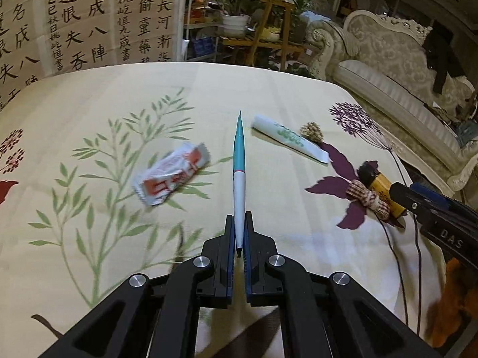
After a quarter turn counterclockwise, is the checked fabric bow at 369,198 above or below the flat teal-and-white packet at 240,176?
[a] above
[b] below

[a] above

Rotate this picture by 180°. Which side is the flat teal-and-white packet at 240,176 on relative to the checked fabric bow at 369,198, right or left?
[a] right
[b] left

[a] right

